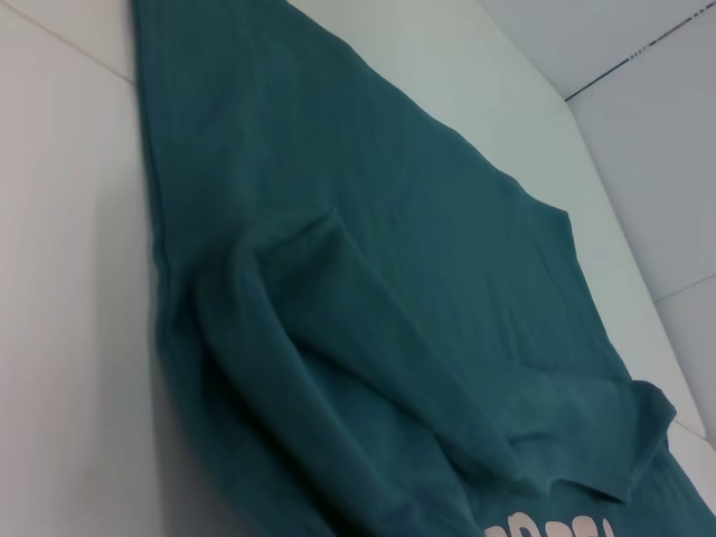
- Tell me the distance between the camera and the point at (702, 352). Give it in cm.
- 84.7 centimetres
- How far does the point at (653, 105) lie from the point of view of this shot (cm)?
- 98.9 centimetres
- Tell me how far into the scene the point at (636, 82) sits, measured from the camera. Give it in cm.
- 102.3 centimetres
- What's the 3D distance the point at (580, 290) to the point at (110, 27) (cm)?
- 48.5 centimetres
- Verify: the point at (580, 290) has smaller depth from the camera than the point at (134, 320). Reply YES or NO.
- NO
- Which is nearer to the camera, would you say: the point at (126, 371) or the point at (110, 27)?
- the point at (126, 371)
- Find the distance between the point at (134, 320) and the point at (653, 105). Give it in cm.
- 94.5 centimetres
